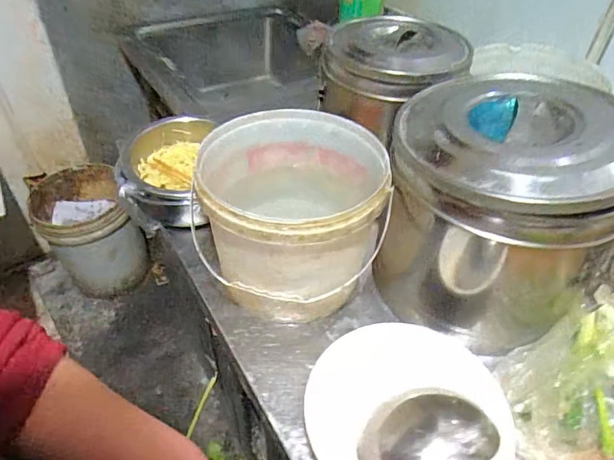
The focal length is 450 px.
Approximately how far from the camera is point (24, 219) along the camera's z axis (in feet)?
4.878

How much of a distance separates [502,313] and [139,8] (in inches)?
47.03

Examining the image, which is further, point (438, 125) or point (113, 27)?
point (113, 27)

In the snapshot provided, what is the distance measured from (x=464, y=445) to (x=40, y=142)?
144.4 cm

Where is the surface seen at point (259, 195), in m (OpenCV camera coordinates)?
(-0.068, -0.050, 0.651)

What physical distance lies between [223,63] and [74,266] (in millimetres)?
799

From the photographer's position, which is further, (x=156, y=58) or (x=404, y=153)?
(x=156, y=58)

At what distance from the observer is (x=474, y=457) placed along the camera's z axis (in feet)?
1.260

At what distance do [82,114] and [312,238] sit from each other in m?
1.194

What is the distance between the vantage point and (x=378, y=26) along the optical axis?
0.681m

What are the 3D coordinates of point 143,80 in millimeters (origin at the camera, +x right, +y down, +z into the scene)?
(-453, -416, 1254)

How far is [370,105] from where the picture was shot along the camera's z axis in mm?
658

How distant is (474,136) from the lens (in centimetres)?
47.0

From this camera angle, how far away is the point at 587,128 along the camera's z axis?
0.457 metres

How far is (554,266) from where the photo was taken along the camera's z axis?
52.4cm

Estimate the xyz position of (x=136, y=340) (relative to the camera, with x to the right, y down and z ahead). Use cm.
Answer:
(-55.7, 36.2, 148.1)

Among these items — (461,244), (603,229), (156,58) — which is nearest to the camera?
(603,229)

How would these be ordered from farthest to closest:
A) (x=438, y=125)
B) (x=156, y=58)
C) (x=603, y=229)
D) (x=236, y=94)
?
(x=236, y=94) > (x=156, y=58) > (x=438, y=125) > (x=603, y=229)

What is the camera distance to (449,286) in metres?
0.564

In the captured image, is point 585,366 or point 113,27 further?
point 113,27

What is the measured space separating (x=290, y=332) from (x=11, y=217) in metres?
1.292

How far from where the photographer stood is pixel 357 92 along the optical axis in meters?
0.644

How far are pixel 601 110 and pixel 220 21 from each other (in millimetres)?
1121
